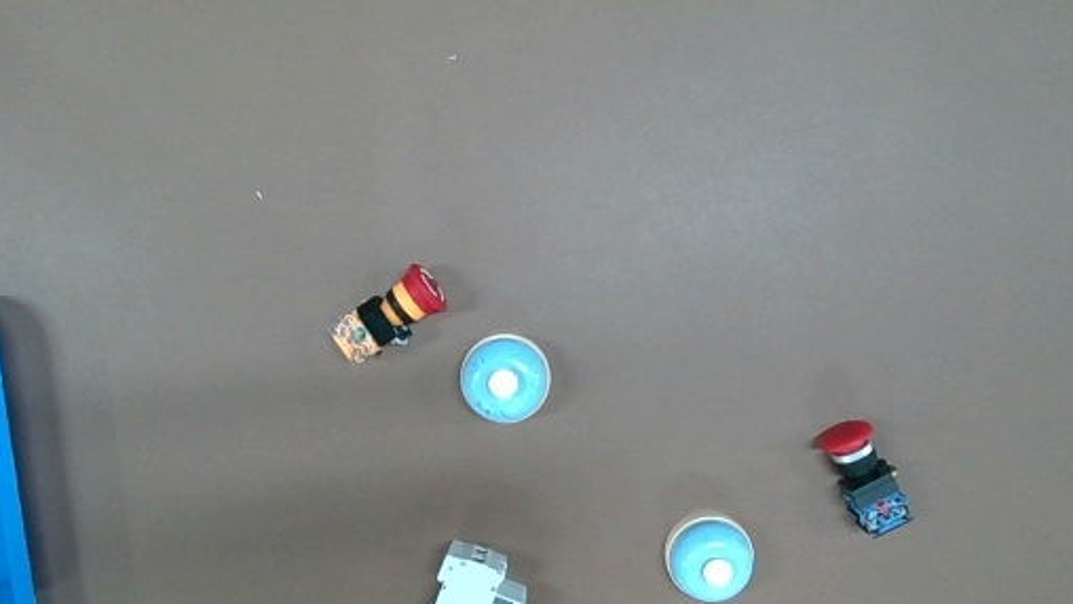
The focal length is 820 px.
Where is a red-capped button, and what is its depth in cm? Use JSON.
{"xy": [848, 436], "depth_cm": 56.9}
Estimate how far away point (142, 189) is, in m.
0.575
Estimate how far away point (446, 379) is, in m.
0.592
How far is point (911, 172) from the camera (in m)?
0.567
